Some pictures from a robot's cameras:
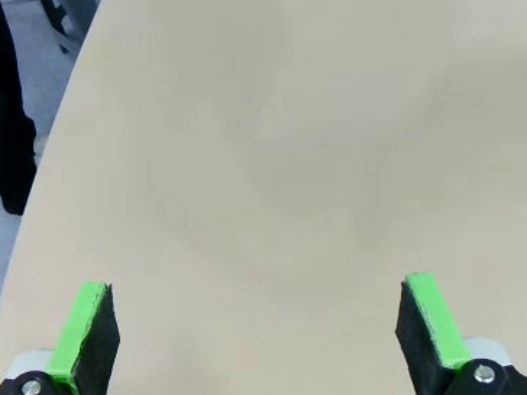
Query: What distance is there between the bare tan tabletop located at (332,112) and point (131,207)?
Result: approximately 21.5 cm
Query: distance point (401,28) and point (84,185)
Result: approximately 37.2 cm
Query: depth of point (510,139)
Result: approximately 47.1 cm
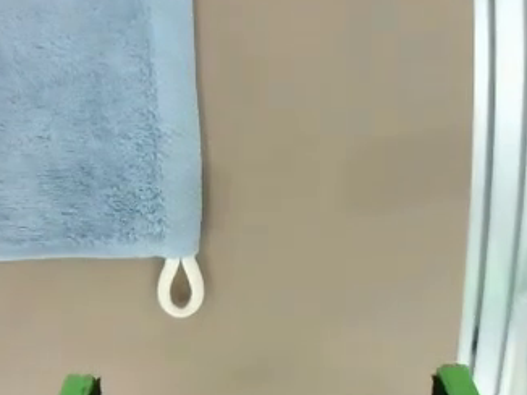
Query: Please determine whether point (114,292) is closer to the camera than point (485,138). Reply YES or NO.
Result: YES
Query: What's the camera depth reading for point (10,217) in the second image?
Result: approximately 25.1 cm
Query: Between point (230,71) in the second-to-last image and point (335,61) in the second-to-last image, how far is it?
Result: approximately 10.9 cm
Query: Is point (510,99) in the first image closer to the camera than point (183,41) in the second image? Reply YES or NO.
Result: NO
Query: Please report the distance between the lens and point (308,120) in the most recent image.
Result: approximately 25.2 cm
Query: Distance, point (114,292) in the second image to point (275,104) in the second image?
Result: approximately 11.4 cm
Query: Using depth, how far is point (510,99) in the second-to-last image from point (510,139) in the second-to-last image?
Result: approximately 4.8 cm
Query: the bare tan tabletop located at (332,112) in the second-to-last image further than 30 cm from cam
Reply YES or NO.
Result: YES
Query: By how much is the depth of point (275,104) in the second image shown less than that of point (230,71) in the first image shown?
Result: 28.9 cm
